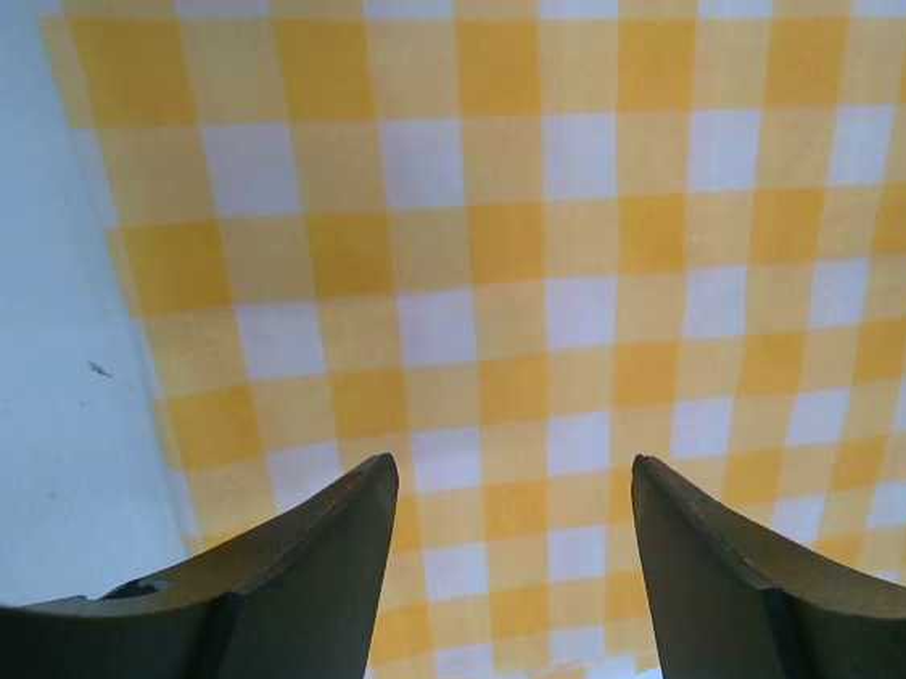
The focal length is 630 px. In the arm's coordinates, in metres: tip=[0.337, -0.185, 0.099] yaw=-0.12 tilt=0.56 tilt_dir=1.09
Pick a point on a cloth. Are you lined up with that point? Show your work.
Cloth: pixel (512, 245)
Going straight down, the gripper lands at: (459, 379)
Offset right in the picture ≈ 0.019 m
Offset up in the picture ≈ 0.046 m
Picture right, in the arm's axes = (cos(yaw), sin(yaw)) = (cos(-0.12), sin(-0.12)) = (0.993, -0.120)
Picture up, in the arm's axes = (-sin(yaw), cos(yaw)) = (0.120, 0.993)
Move = offset right × picture right + offset up × picture up = 0.019 × (0.993, -0.120) + 0.046 × (0.120, 0.993) = (0.024, 0.043) m
Target = tip + move = (0.337, -0.185) + (0.024, 0.043) = (0.361, -0.142) m
Length of the move = √(0.024² + 0.043²) = 0.049 m
Lined up (within 0.02 m)? 0.049 ≥ 0.02, so no
